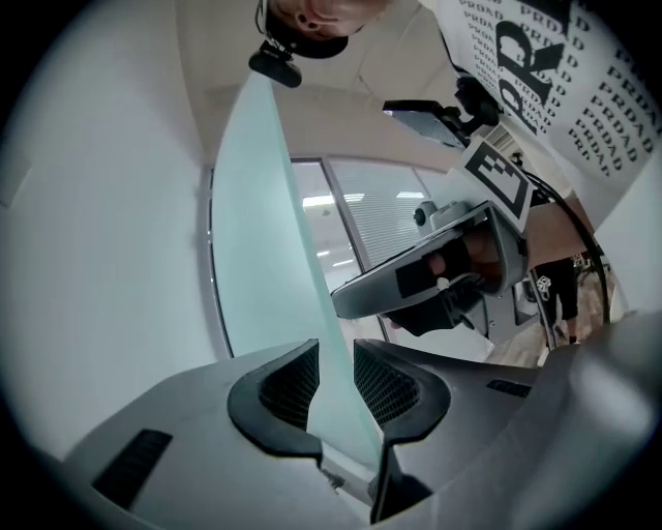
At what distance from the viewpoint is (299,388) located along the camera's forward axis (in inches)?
3.09

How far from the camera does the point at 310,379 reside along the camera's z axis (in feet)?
0.30

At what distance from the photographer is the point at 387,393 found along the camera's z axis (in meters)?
0.07

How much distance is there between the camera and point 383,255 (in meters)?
1.04

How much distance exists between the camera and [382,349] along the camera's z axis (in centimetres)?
8.5

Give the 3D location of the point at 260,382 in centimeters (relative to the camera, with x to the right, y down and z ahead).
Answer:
(-3.1, 5.1, 5.4)

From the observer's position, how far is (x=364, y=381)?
92mm

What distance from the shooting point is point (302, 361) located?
8.4cm

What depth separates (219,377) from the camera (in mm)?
51

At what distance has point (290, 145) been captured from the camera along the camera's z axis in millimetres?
987

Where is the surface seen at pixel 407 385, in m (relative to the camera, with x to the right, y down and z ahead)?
(0.033, 0.054, 0.055)
